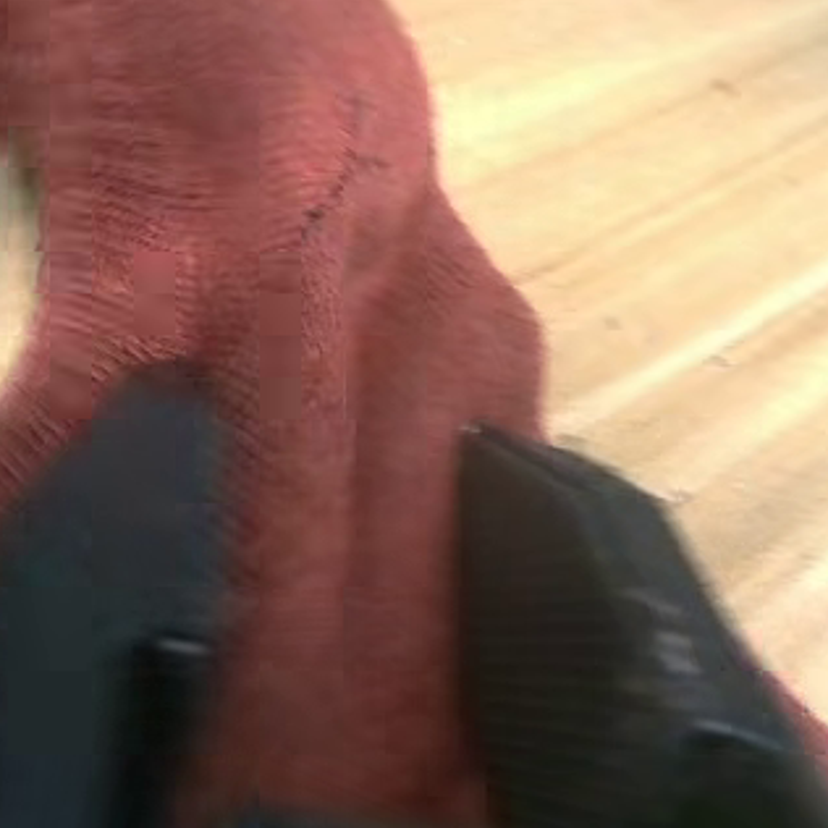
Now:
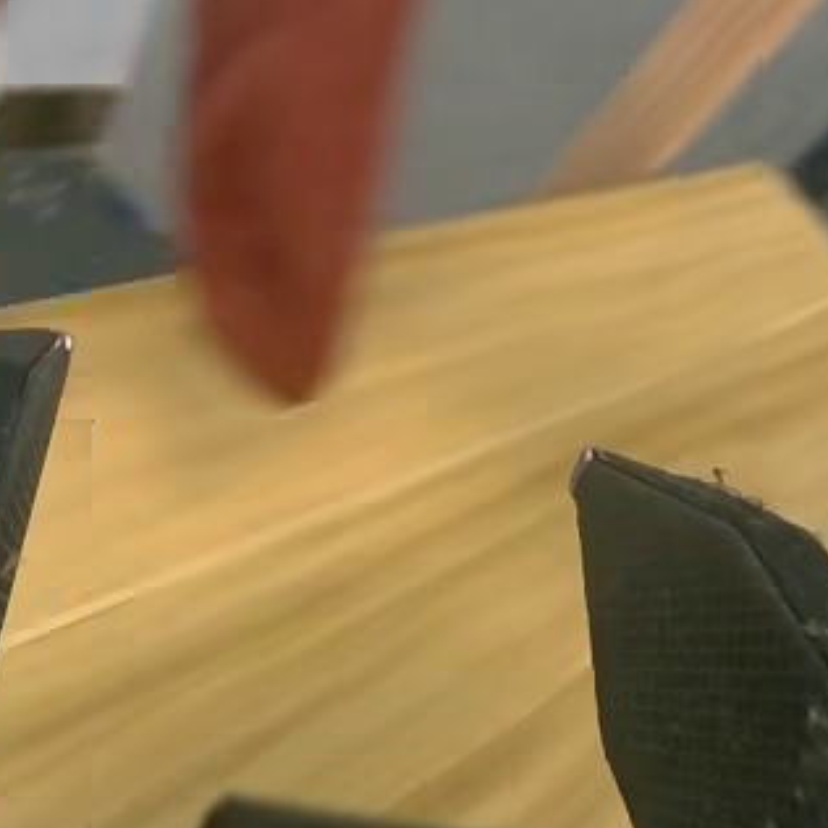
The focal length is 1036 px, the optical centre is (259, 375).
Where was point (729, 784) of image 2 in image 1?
on the gripper
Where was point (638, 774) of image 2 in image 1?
on the gripper
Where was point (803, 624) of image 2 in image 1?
on the gripper
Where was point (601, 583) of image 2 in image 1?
on the gripper
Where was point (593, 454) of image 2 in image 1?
on the gripper
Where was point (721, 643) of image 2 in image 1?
on the gripper
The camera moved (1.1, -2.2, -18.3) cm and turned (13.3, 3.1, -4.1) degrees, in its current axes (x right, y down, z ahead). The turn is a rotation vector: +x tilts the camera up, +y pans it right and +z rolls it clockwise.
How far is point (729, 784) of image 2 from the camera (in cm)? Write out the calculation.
Same point in image 1: it moves with the camera, so can't triangulate
Depth by eye ≈ 7.4 cm
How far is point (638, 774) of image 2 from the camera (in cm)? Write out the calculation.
Same point in image 1: it moves with the camera, so can't triangulate
Depth by eye ≈ 8.6 cm
